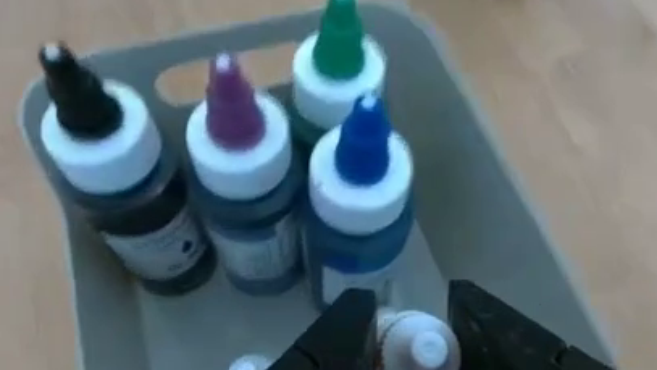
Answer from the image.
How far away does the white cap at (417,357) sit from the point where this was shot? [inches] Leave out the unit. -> 3.4
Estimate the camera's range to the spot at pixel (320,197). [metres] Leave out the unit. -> 0.137
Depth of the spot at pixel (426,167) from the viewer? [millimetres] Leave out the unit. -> 209
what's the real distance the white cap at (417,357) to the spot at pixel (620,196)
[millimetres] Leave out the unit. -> 208
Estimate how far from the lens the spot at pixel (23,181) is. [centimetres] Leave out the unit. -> 24.7
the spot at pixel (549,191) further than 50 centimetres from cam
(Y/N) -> N
